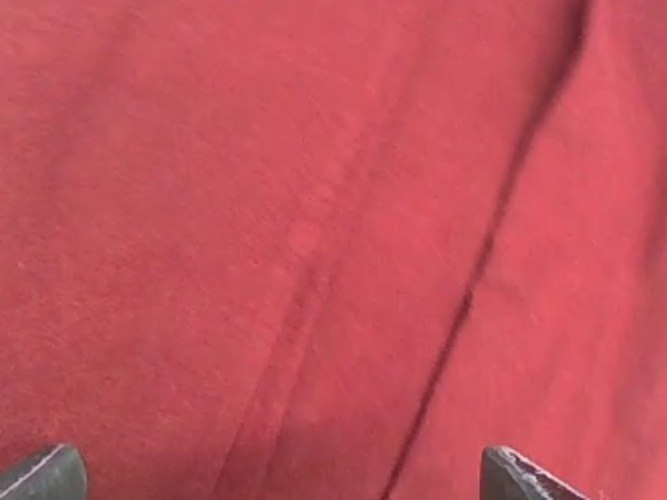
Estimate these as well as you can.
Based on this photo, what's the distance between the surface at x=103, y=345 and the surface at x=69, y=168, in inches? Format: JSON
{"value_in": 1.5}
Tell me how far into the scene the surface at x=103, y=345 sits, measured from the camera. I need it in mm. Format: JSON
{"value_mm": 154}
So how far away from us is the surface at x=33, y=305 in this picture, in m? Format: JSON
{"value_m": 0.149}
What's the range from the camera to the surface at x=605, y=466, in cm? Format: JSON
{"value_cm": 20.8}
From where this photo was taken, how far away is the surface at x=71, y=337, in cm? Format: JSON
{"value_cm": 15.1}
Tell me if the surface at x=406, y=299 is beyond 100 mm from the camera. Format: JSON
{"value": true}
